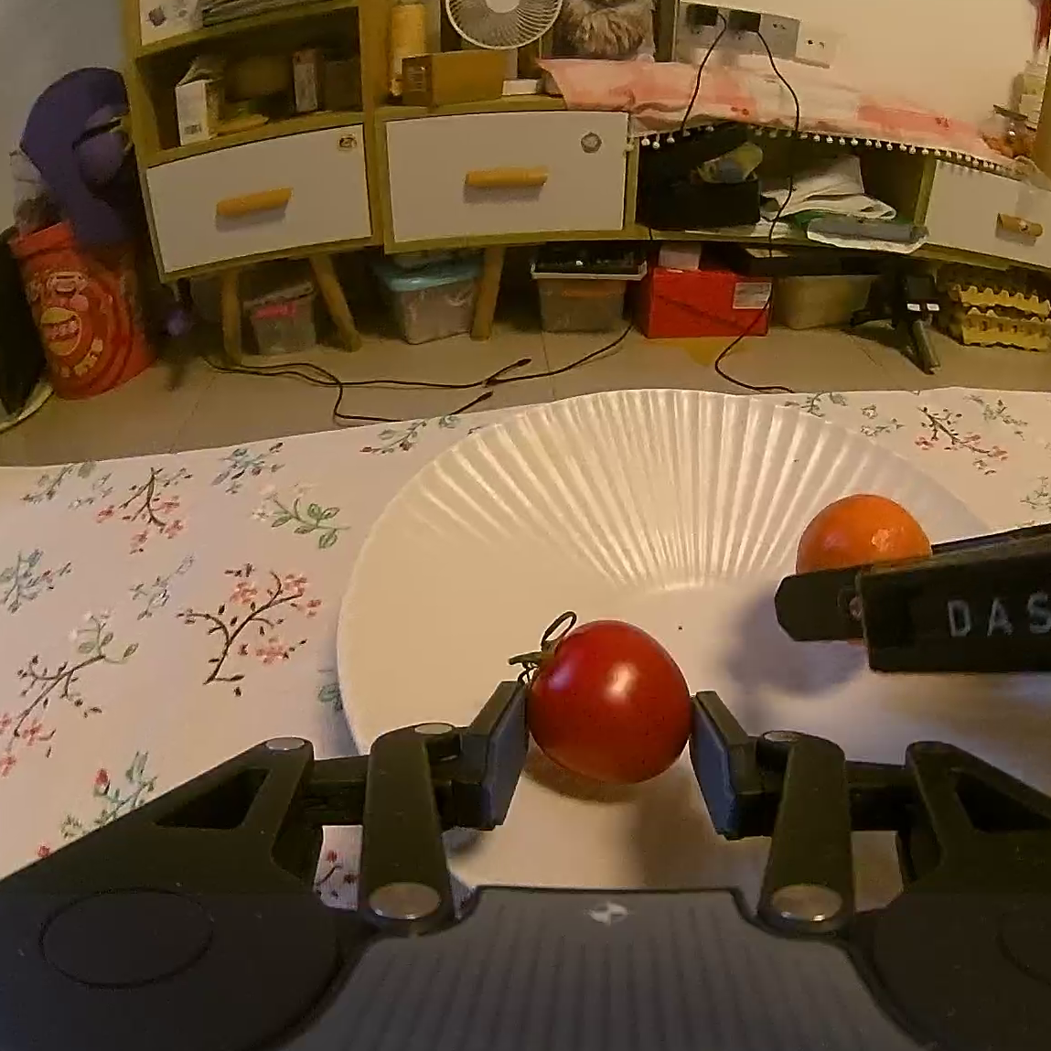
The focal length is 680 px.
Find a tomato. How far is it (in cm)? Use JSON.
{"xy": [610, 699], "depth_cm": 13.5}
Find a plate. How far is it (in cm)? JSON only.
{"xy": [590, 478], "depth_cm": 23.9}
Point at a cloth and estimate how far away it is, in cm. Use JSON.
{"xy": [124, 580], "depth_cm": 22.7}
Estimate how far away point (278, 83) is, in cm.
81.8
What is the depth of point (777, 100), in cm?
88.8
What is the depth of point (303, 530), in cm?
25.1
